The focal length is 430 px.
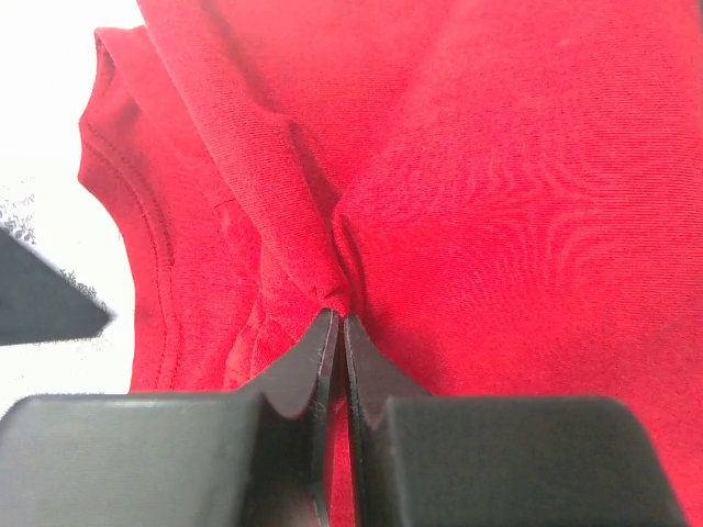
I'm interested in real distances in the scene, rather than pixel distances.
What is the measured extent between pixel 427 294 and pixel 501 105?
0.071 m

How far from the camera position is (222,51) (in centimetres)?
16.2

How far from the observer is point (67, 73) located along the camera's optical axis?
21.7cm

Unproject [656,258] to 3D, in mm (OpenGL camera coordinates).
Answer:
(103, 3, -140)

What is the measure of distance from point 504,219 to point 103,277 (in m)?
0.187

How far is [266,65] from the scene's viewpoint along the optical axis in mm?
169

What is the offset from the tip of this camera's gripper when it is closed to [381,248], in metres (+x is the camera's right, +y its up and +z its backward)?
(0.015, 0.025, -0.004)

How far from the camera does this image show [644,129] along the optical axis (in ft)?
0.470

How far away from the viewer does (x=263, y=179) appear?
153 mm

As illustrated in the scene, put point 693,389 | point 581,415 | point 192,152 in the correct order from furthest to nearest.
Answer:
point 192,152 → point 693,389 → point 581,415

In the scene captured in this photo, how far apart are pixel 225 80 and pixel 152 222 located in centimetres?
7.1

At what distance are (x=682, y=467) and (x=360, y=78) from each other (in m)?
0.175

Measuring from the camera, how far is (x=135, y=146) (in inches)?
7.74

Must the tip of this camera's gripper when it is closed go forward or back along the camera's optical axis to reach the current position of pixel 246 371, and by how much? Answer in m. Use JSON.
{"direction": "forward", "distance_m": 0.024}

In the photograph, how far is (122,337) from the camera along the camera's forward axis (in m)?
0.210

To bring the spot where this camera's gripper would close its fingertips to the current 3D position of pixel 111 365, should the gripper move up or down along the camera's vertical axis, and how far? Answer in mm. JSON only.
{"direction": "down", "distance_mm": 30}

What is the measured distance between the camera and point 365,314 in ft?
0.508

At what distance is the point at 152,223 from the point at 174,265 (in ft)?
0.068

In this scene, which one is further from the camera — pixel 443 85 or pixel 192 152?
pixel 192 152

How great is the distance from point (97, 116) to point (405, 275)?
0.158 meters

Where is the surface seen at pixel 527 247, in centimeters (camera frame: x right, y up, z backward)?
(6.3, 0.7, -14.5)

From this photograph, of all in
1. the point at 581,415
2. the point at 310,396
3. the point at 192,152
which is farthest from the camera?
the point at 192,152

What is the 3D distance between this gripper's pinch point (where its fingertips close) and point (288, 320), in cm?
2.3

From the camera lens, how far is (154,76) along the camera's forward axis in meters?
0.189

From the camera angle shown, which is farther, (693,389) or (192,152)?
(192,152)

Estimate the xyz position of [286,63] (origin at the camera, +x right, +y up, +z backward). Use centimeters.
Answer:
(-2.2, 8.1, -16.9)

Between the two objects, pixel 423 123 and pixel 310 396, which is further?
pixel 423 123
